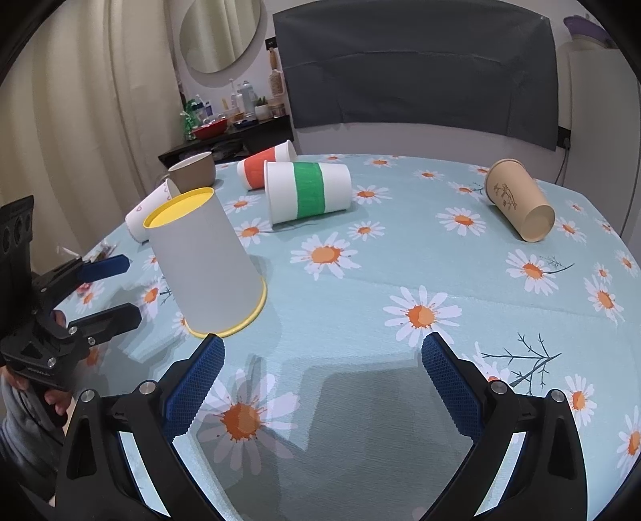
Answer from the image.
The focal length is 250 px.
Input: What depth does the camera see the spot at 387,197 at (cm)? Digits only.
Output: 29.8
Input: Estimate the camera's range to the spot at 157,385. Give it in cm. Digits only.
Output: 6.4
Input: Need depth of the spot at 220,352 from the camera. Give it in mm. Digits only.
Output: 105
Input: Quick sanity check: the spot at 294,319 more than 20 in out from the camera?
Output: No
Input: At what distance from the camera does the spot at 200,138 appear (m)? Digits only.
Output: 0.903
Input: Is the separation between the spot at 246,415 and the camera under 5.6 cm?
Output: No
